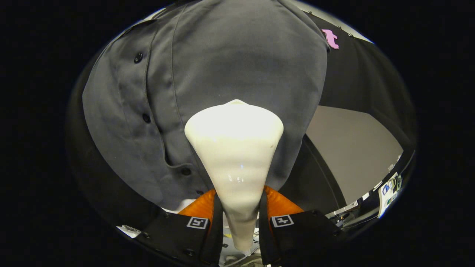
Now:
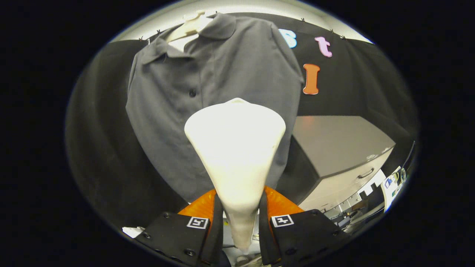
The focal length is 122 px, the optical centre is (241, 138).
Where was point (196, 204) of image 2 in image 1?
on the gripper
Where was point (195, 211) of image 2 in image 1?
on the gripper
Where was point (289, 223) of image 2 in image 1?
on the gripper
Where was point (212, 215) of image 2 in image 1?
on the gripper
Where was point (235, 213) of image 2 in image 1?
moved
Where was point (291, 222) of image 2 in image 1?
on the gripper
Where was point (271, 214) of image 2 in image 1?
on the gripper
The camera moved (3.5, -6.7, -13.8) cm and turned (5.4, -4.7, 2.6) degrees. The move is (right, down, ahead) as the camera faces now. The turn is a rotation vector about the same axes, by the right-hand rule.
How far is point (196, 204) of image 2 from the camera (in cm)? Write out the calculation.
In image 1: it moves with the camera, so can't triangulate
Depth by eye ≈ 9.0 cm
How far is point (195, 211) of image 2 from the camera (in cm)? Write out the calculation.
In image 1: it moves with the camera, so can't triangulate
Depth by eye ≈ 7.9 cm
